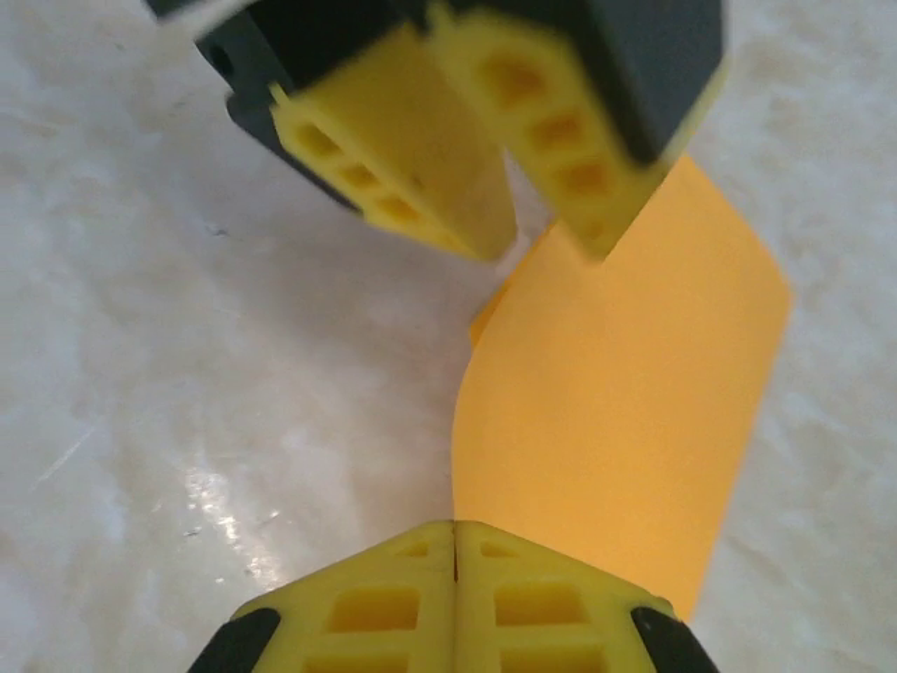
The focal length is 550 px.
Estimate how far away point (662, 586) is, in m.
0.153
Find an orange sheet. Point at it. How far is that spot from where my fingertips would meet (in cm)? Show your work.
Where the fingertips would meet: at (452, 550), depth ≈ 9.3 cm
Orange sheet: at (618, 372), depth ≈ 18.0 cm
Forward = object depth - fingertip depth = 18.0 - 9.3 = 8.7 cm
Right of the fingertips ≈ 5.5 cm
Down from the fingertips ≈ -2.6 cm
Straight-line distance = √(forward² + right² + down²) = √(8.7² + 5.5² + (-2.6)²) = 10.6 cm
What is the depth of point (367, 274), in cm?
18.2
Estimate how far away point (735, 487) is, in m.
0.176
